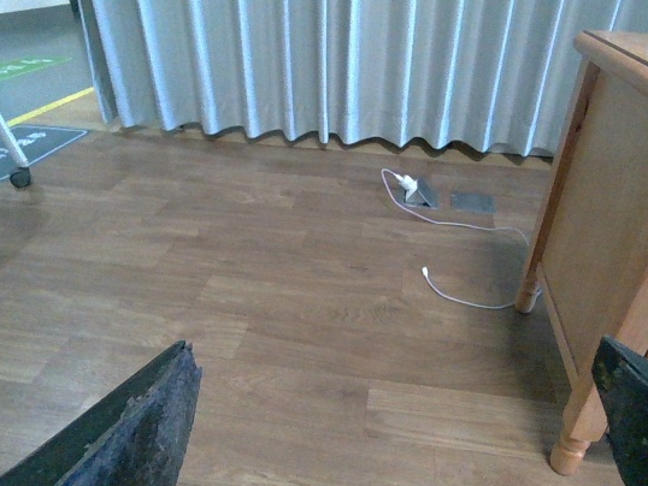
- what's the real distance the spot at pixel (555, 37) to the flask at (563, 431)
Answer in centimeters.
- no flask visible
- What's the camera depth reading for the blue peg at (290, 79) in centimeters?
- no blue peg in view
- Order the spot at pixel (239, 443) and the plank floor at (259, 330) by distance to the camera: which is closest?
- the spot at pixel (239, 443)
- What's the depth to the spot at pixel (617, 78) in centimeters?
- 60.3 cm
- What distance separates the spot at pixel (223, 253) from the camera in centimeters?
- 115.0 cm
